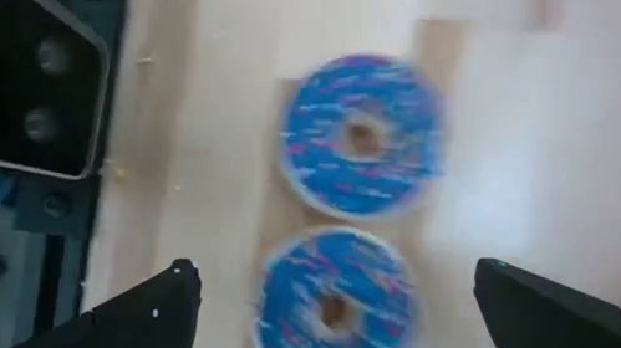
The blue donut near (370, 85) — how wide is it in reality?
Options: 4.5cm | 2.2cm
4.5cm
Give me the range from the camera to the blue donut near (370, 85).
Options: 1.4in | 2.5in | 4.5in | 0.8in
4.5in
